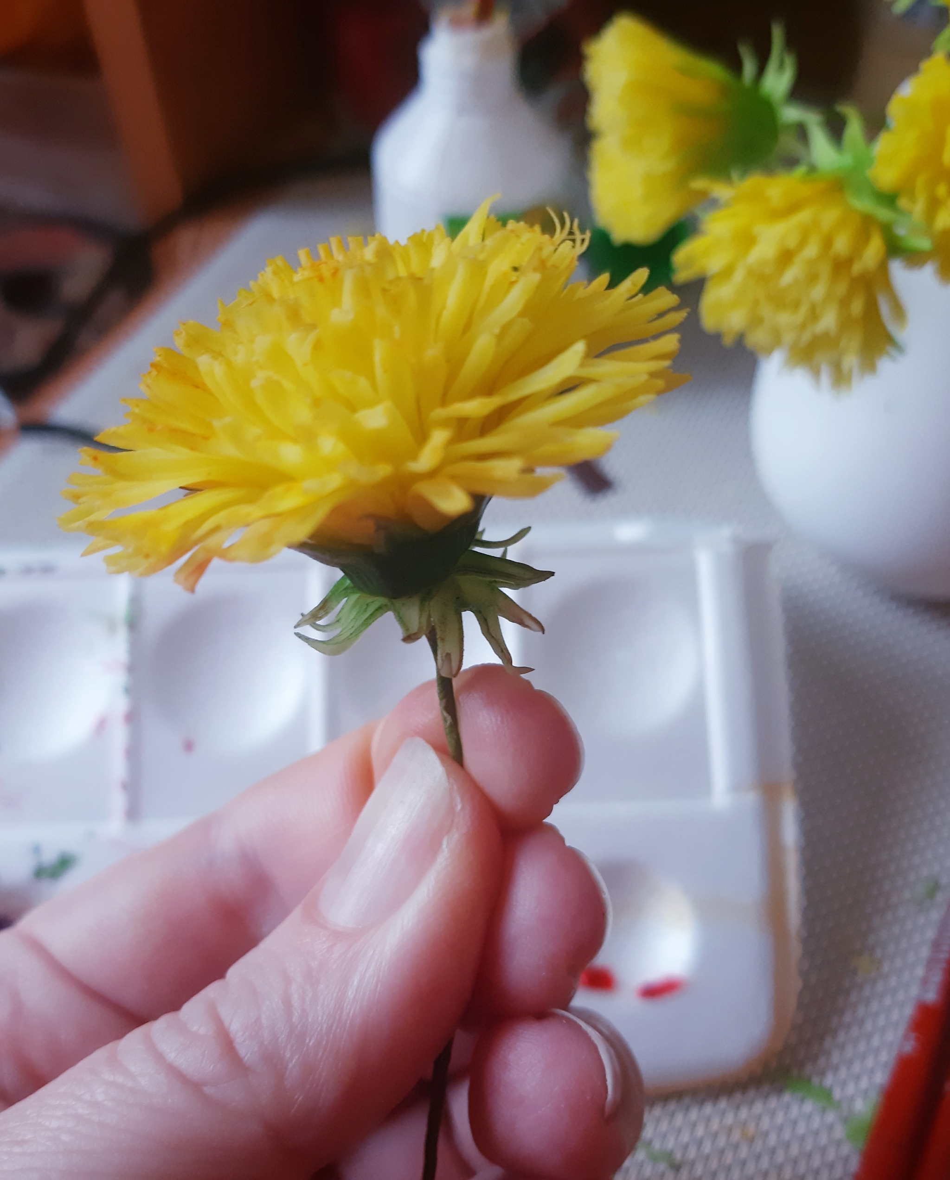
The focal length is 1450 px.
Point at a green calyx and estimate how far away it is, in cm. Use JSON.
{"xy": [433, 606], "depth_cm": 11.1}
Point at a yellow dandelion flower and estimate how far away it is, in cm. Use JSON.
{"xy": [372, 395], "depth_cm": 10.2}
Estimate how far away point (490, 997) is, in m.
0.141
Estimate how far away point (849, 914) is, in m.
0.162
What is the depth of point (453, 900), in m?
0.127
